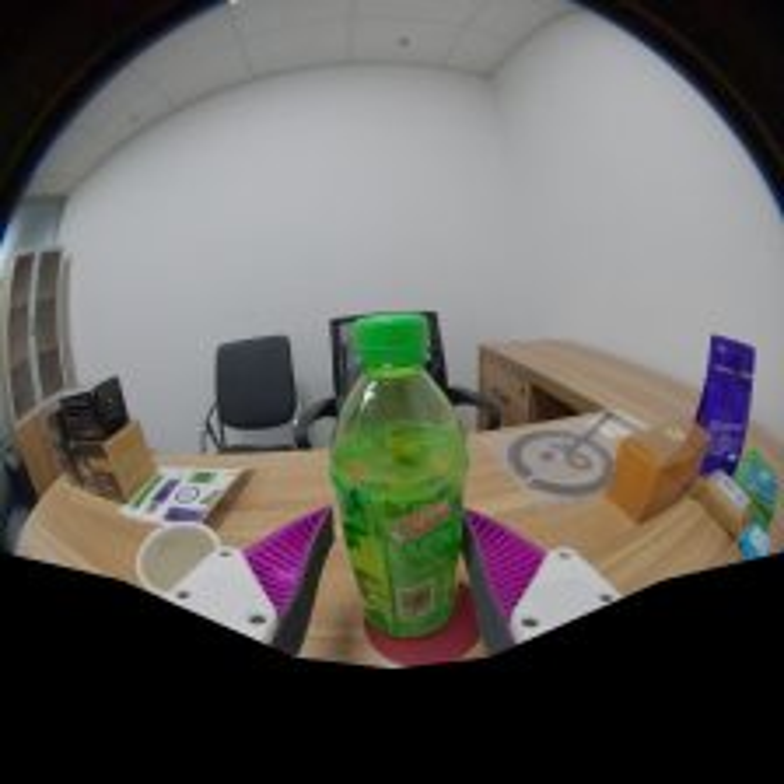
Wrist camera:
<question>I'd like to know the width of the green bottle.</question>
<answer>49 millimetres.</answer>
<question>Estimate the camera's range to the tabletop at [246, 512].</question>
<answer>298 millimetres.</answer>
